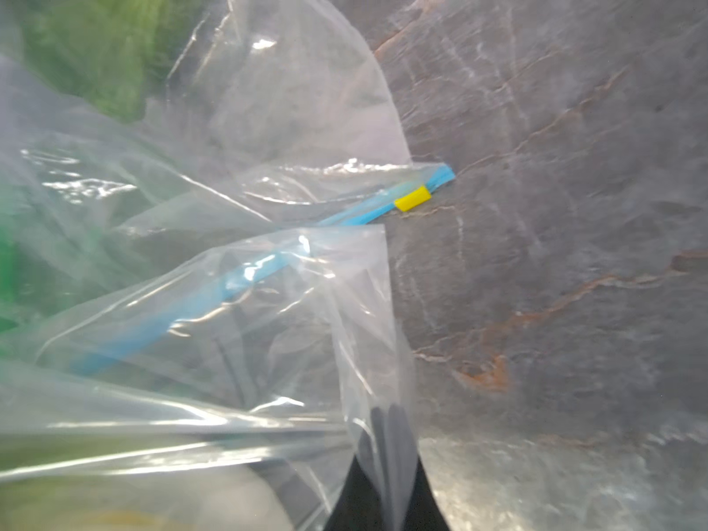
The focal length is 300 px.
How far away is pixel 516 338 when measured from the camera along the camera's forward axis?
0.345 feet

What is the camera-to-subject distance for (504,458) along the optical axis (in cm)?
10.6

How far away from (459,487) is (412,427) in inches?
1.02

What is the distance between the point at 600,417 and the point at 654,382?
0.063ft

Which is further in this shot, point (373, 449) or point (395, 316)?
point (395, 316)

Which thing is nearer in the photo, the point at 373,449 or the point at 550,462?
the point at 373,449

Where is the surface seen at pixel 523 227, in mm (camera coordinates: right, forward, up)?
(63, 104, 13)

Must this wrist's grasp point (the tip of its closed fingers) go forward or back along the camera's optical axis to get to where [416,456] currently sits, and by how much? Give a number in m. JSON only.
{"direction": "back", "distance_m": 0.020}

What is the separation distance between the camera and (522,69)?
105mm

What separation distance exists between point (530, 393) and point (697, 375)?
0.154 feet

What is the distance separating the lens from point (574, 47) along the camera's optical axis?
97 mm

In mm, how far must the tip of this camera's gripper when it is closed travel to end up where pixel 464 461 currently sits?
43

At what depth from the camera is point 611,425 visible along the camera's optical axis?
0.298 feet

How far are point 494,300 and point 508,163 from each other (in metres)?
0.049

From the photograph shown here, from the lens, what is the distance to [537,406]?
0.101 meters

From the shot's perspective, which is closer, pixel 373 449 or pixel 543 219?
pixel 373 449

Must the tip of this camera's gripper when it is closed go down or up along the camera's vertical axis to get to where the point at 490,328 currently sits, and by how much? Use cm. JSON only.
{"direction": "up", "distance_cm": 2.6}

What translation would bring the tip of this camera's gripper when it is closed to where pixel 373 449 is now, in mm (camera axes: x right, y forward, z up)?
(-5, -17, 4)

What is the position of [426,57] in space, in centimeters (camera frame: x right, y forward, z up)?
(3.2, 12.3, 8.3)

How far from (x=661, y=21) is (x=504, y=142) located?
5.7 centimetres

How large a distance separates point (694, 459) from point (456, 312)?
80mm

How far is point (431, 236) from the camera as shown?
0.396ft

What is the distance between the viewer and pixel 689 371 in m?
0.082

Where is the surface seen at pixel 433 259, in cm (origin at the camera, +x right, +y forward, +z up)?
(3.3, 12.0, 0.3)

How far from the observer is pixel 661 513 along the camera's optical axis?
0.084 metres
